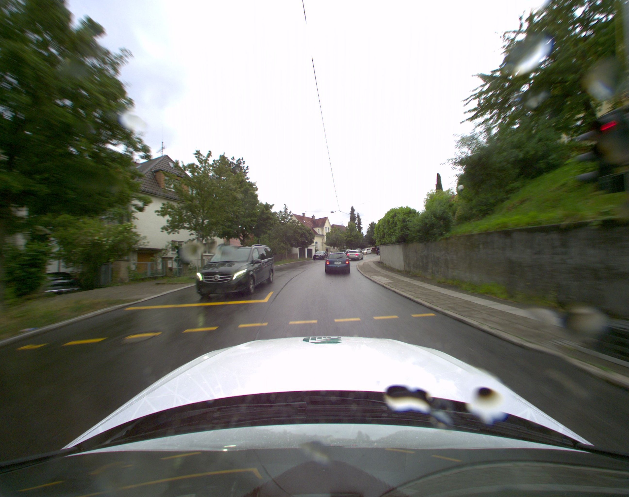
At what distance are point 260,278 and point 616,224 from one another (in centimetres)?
974

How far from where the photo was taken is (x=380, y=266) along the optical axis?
1875 centimetres

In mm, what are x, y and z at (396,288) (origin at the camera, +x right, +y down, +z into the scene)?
(2875, 1520, 8760)

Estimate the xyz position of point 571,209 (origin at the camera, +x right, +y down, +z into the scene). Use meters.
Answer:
(5.64, -0.84, 5.25)

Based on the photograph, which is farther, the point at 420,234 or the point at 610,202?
the point at 420,234

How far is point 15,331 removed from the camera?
4.72 m

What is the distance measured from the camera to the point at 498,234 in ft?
22.8

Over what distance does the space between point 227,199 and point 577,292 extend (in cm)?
1678

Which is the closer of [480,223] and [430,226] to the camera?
[480,223]

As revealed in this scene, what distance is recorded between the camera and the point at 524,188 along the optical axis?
823cm

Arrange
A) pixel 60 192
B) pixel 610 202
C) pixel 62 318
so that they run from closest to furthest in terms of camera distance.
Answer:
pixel 610 202
pixel 62 318
pixel 60 192

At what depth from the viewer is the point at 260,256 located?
1018 cm

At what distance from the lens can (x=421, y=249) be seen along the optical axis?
1174 centimetres

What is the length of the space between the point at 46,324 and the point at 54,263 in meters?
5.96

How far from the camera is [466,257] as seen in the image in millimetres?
8326

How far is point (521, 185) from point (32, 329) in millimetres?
15550

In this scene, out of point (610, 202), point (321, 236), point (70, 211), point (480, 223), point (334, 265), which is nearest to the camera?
point (610, 202)

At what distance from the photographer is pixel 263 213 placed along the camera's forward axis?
21121 millimetres

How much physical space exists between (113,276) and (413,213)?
54.4ft

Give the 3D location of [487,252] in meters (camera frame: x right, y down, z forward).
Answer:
(5.28, 0.17, 7.37)

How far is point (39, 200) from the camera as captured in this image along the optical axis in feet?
22.4

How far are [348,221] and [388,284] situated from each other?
163 feet
